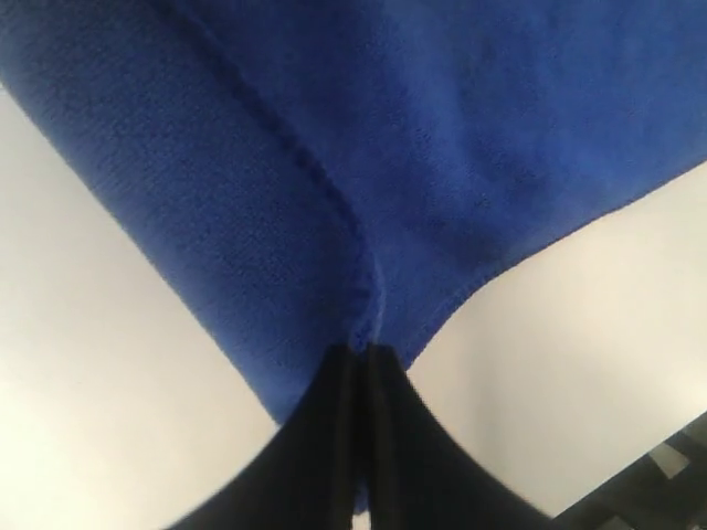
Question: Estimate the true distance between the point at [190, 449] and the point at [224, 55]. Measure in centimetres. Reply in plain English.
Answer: The point at [190, 449] and the point at [224, 55] are 12.3 centimetres apart.

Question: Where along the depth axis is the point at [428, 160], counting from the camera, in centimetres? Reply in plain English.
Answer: From where the picture was taken, the point at [428, 160] is about 17.7 centimetres away.

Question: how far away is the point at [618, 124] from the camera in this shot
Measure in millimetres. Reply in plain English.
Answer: Measured from the camera, the point at [618, 124] is 216 millimetres away.

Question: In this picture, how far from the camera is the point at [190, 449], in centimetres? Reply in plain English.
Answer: From where the picture was taken, the point at [190, 449] is about 17.8 centimetres away.

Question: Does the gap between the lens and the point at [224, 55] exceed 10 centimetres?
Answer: Yes.

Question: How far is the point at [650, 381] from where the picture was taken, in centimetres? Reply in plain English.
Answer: The z-distance from the camera to the point at [650, 381] is 29.4 centimetres.

